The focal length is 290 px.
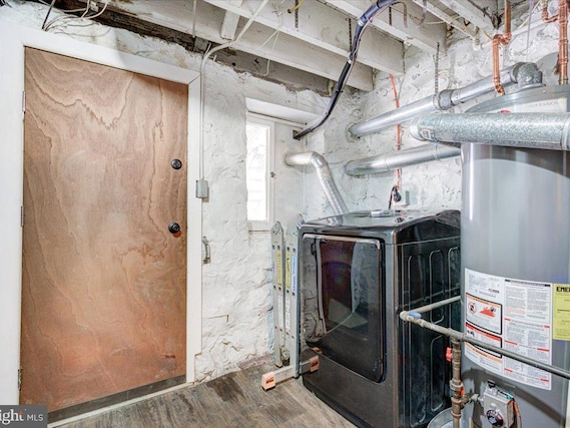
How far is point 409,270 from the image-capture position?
47.3 inches

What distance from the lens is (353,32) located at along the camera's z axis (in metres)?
1.77

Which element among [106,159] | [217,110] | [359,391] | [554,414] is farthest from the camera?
[217,110]

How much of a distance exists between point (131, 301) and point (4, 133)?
979 millimetres

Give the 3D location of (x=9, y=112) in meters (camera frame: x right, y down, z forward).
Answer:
(-1.25, -0.46, 1.38)

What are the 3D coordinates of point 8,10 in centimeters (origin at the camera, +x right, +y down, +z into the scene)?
(-127, -94, 140)

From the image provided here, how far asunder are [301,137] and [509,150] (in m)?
1.76

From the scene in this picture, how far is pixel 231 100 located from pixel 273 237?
0.96 meters

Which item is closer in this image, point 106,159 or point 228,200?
point 106,159

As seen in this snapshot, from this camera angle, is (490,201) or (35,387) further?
(35,387)

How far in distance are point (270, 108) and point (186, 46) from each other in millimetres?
668

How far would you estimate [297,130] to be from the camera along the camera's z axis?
8.23 ft

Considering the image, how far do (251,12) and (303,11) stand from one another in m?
0.35

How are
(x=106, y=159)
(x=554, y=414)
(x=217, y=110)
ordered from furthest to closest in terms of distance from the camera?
1. (x=217, y=110)
2. (x=106, y=159)
3. (x=554, y=414)

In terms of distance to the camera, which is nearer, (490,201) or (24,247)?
(490,201)

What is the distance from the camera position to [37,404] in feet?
4.71

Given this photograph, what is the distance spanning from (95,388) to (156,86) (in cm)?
166

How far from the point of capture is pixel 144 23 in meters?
1.70

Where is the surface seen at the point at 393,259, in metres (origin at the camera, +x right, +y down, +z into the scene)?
(0.45, 0.19, 1.17)

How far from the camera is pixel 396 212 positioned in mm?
1643

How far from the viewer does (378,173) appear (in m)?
2.19

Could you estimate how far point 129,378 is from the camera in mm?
1626

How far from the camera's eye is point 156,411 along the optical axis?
1.57 meters
